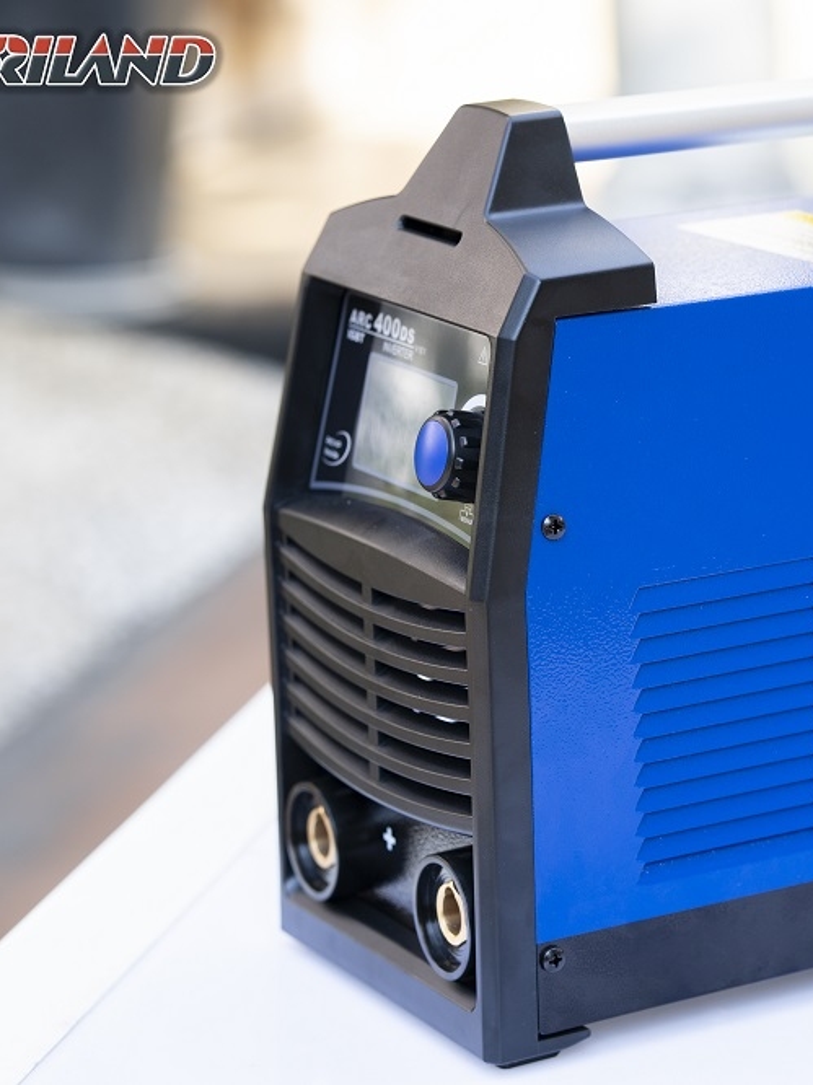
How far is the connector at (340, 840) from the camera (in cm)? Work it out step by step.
Edges: (325, 778), (325, 902)
Real span ≈ 3.7 cm
Span in pixels = 902 - 778 = 124 px
Focal length ≈ 3790 px
Distance from the camera = focal length * real span / span in pixels = 3790 * 3.7 / 124 = 113.1 cm
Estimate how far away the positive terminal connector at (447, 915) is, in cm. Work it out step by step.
Edges: (445, 852), (448, 981)
Real span ≈ 3.6 cm
Span in pixels = sqrt((448 - 445)^2 + (981 - 852)^2) = 129 px
Distance from the camera = focal length * real span / span in pixels = 3790 * 3.6 / 129 = 105.8 cm
